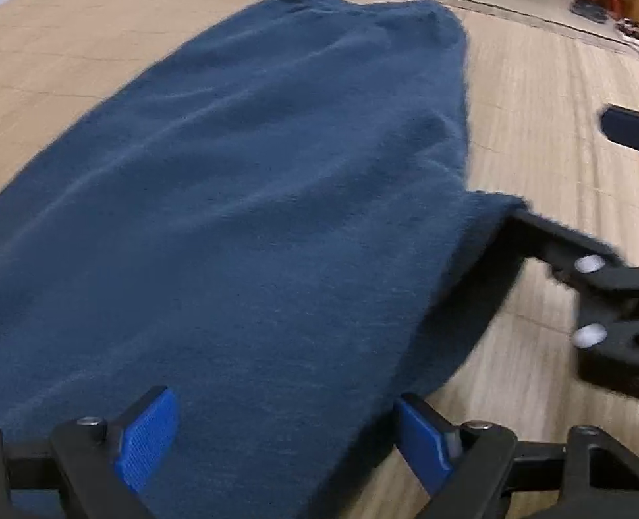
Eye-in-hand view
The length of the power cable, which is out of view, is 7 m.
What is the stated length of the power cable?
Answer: 7 m
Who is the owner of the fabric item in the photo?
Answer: The photo does not show who owns the fabric item.
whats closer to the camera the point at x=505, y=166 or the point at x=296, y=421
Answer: the point at x=296, y=421
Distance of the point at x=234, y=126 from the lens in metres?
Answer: 0.278 m
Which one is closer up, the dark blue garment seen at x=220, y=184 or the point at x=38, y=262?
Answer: the point at x=38, y=262
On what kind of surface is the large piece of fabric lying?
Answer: The fabric is lying on a light surface with a wood-like grain.
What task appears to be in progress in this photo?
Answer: Robotic grippers appear to be handling a piece of cloth, possibly to fold or spread it.
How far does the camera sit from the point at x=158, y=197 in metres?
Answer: 0.237 m
